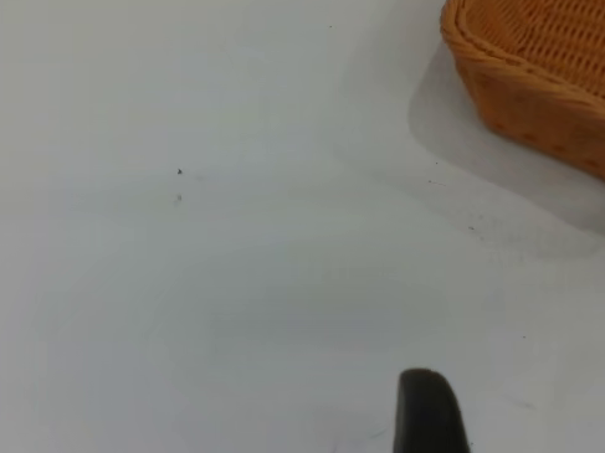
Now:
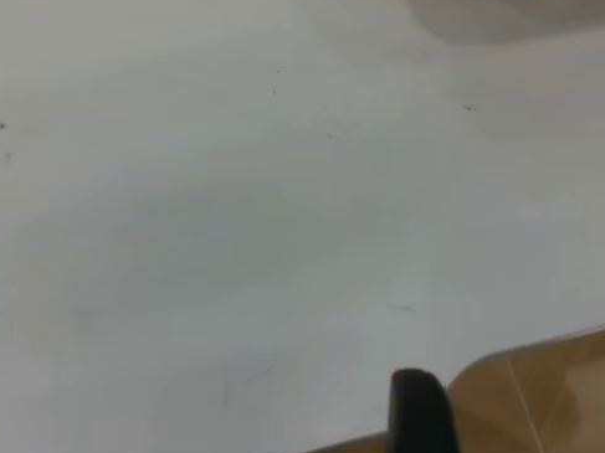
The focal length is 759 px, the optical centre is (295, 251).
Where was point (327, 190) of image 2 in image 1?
[461, 277]
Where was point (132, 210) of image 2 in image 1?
[277, 264]
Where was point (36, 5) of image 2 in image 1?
[228, 78]
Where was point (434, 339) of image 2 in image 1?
[549, 440]
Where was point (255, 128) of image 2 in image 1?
[402, 210]
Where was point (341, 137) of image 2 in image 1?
[482, 231]
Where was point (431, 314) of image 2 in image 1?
[549, 415]
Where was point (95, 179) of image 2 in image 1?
[249, 231]
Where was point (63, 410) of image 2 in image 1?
[183, 432]
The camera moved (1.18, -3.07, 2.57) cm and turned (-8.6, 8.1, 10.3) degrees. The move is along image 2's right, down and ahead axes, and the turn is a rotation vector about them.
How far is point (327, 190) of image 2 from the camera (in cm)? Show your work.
In image 1: (461, 277)
Lens distortion: small
Corrected for the turn = (461, 277) rotated by (8.6, -8.1, -10.3) degrees = (344, 143)
Disparity in y = 143 - 190 = -47 px
Pixels from centre = 143 - 251 = -108 px
Depth = (focal length * move down - pixels from centre * move ahead) / disparity = (759 * (-3.07) - (-108) * 2.57) / (-47) = (-2330.13 - (-277.56)) / (-47) = -2052.57 / (-47) = 43.7 cm
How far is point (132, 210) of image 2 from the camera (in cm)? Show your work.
In image 1: (277, 264)
Lens distortion: small
Corrected for the turn = (277, 264) rotated by (8.6, -8.1, -10.3) degrees = (161, 162)
Disparity in y = 162 - 210 = -48 px
Pixels from centre = 162 - 251 = -89 px
Depth = (focal length * move down - pixels from centre * move ahead) / disparity = (759 * (-3.07) - (-89) * 2.57) / (-48) = (-2330.13 - (-228.73)) / (-48) = -2101.4 / (-48) = 43.8 cm
